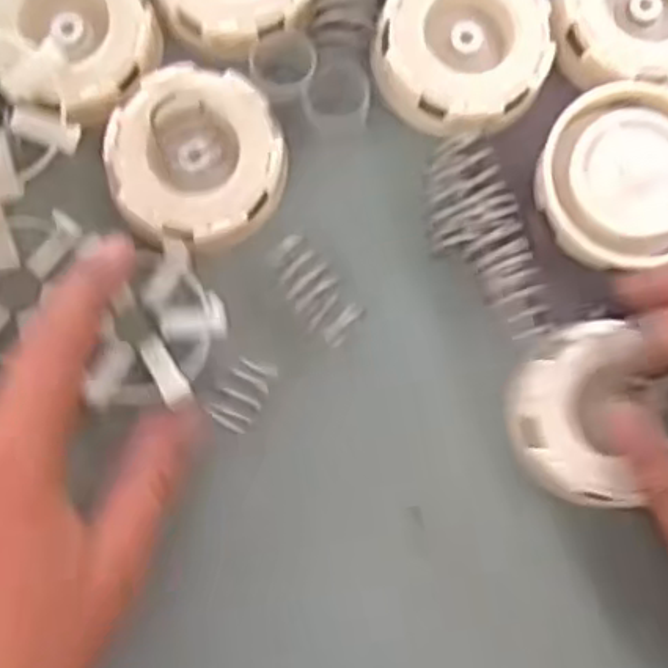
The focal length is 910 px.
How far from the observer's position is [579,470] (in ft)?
1.01

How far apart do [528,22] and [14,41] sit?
17.8 cm

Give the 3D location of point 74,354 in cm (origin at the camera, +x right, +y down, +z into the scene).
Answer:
(-8.1, 0.6, 28.3)

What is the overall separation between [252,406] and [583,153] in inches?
5.70

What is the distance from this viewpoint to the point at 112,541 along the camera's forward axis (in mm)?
286

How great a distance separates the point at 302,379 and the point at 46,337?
0.09m

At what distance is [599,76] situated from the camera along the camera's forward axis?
0.33m

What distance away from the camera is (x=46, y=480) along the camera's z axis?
0.27 m

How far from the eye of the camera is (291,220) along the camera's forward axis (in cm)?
33.0

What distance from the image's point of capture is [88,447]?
0.31 m

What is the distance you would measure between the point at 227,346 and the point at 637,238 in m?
0.15

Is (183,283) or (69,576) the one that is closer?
(69,576)

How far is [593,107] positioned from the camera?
0.32m

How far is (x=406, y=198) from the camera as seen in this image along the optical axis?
13.25 inches

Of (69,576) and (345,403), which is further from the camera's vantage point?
(345,403)

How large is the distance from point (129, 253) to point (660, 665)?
9.19 inches

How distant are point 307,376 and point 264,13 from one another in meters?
0.13

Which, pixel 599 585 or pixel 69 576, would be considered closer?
pixel 69 576

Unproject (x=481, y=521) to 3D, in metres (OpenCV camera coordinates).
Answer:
(0.053, 0.067, 0.332)

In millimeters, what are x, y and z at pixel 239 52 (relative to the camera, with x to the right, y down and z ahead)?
(-33, -99, 318)

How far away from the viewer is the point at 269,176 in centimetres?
31.3
